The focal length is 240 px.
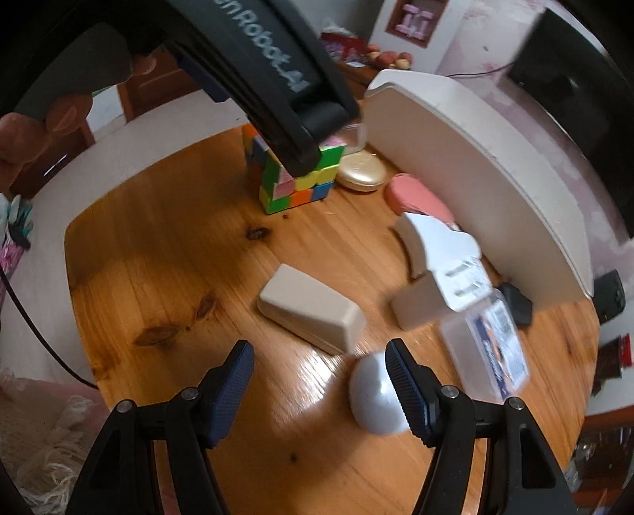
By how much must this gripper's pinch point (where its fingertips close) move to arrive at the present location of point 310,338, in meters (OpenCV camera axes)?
(-0.007, -0.003, 0.007)

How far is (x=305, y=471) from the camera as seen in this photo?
0.366 feet

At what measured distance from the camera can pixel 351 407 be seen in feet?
0.421

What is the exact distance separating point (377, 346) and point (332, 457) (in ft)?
0.252

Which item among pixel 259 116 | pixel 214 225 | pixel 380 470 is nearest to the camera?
pixel 259 116

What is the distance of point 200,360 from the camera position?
0.125m

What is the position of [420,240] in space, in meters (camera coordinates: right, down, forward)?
(0.073, -0.029, 0.168)

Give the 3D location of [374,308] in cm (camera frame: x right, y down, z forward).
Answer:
(3.6, 1.9, 16.0)

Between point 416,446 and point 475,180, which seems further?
point 475,180

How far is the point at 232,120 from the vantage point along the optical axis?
1.195m

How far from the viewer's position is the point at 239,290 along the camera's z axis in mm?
147

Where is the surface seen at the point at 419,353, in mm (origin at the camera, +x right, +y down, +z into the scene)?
(68, 51, 155)

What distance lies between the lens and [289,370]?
0.442ft

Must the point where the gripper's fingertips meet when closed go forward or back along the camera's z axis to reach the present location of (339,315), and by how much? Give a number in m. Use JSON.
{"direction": "back", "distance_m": 0.020}

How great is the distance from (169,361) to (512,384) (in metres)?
0.233

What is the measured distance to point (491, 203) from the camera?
0.169 m

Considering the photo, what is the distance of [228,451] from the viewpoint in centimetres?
10.8

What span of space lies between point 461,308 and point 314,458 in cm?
11.9

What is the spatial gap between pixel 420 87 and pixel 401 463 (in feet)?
1.352

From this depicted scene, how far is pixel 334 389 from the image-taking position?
0.444ft

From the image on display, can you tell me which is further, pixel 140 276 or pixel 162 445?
pixel 140 276

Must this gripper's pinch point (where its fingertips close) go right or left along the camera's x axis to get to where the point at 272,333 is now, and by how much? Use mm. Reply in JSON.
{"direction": "left", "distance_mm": 30}

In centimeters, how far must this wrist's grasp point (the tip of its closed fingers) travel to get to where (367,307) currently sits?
4.7

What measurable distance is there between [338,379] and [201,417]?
3.62 inches

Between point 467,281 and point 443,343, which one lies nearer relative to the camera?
point 467,281

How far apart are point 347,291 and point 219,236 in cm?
9.6

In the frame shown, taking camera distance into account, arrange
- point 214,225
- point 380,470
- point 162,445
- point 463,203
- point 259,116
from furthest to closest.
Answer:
point 463,203, point 214,225, point 380,470, point 162,445, point 259,116
